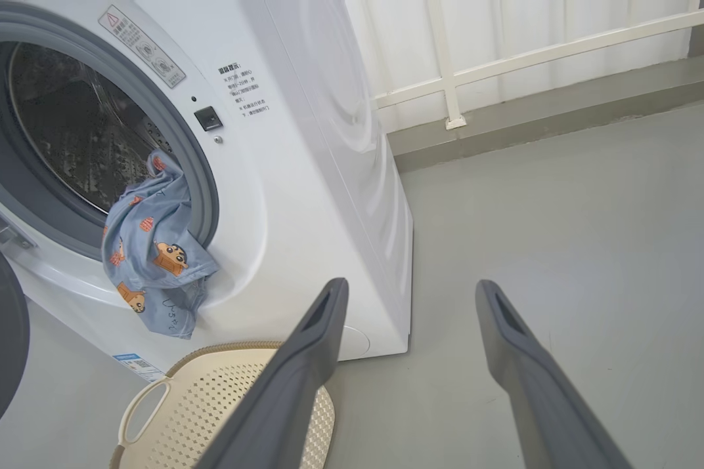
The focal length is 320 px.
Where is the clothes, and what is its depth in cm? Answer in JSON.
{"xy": [152, 256], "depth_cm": 40.4}
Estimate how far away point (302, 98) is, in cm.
32.2
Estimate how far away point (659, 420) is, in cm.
35.0
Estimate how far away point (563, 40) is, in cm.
88.9
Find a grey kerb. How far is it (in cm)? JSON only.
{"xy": [572, 111], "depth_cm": 87.6}
